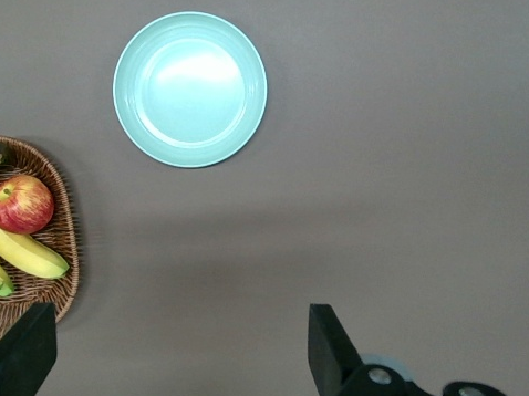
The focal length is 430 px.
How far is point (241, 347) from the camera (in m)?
0.596
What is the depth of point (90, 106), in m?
0.579
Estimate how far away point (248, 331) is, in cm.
59.4
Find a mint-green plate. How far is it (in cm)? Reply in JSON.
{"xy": [190, 74], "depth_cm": 56.3}
